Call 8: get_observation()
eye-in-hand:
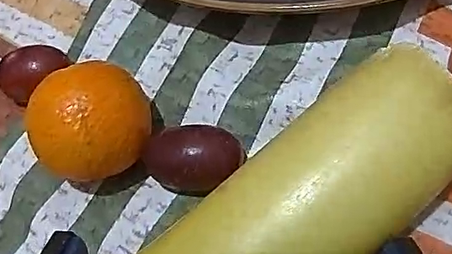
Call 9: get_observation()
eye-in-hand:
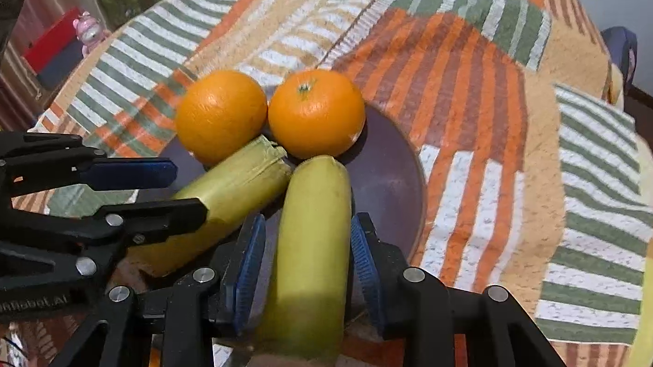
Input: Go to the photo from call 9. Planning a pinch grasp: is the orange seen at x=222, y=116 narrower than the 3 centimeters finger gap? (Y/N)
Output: N
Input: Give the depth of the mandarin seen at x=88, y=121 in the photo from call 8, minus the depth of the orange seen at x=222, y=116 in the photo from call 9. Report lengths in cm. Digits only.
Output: -2.7
